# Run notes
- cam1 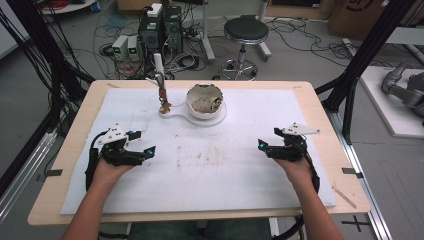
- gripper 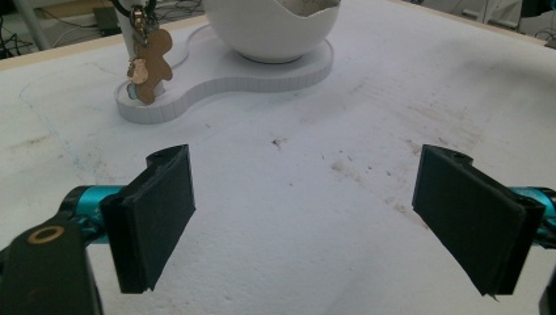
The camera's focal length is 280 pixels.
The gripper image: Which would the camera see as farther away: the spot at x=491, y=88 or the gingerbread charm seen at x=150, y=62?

the spot at x=491, y=88

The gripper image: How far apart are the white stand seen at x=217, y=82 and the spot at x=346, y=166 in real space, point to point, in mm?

142 mm

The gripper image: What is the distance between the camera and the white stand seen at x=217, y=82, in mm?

265 mm

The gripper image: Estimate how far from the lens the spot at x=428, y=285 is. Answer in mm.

150 mm

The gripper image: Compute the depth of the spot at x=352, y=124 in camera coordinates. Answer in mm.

253 mm

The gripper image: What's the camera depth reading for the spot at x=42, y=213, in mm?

161 mm

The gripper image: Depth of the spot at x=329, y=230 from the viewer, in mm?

170 mm

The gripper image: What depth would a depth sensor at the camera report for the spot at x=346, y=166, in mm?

212 mm

